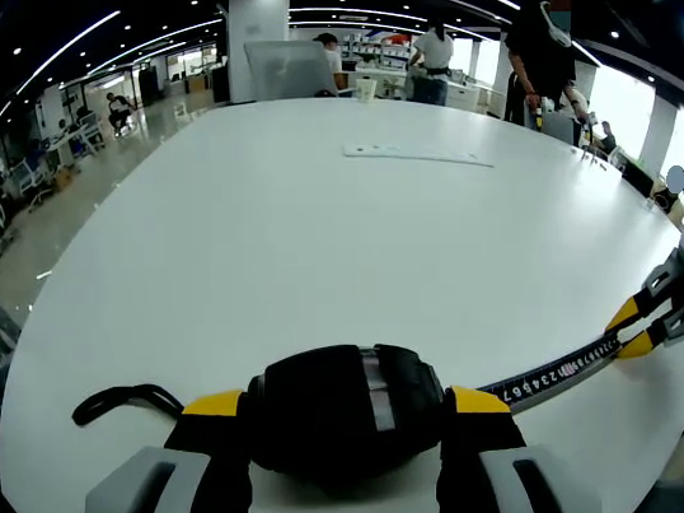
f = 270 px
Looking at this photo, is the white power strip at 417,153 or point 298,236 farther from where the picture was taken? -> the white power strip at 417,153
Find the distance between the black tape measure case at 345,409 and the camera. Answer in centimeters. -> 7.3 cm
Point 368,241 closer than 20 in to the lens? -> yes
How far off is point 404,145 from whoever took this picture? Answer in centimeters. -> 48.9 cm
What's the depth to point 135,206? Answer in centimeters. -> 33.9 cm
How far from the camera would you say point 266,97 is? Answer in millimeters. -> 911 mm
